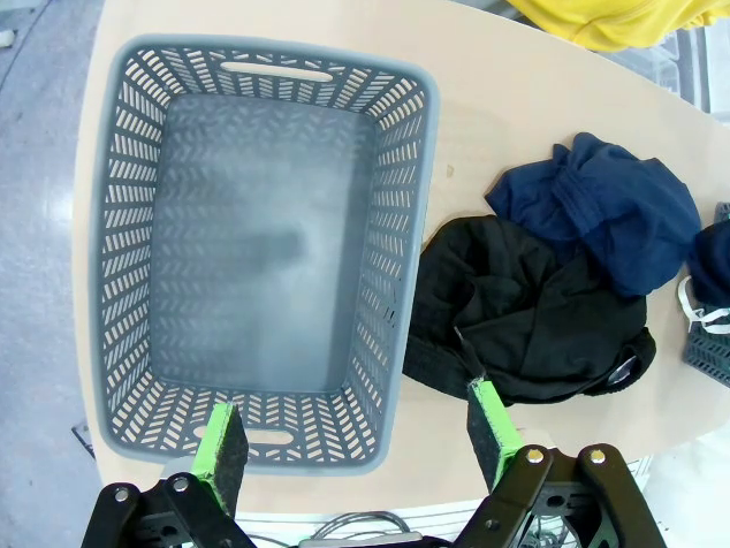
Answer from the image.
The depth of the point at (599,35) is 490 mm.
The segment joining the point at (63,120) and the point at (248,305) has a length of 1195 mm.
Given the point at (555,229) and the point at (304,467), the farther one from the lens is the point at (555,229).
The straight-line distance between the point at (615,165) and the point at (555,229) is 95 mm.
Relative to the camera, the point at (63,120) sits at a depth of 1026 mm.
